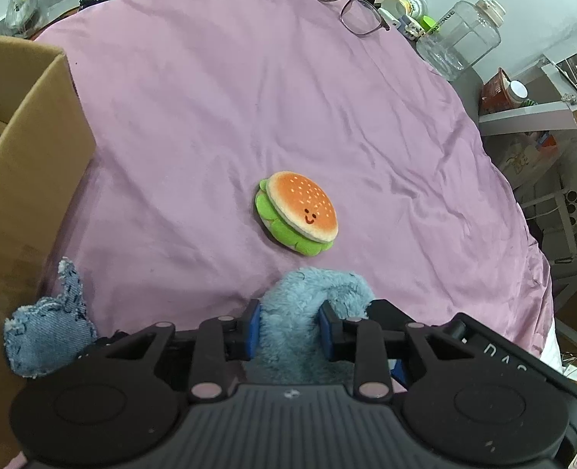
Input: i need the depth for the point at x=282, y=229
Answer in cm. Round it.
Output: 18 cm
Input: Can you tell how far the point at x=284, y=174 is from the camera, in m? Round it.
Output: 0.19 m
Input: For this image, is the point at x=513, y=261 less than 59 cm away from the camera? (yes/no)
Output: Yes
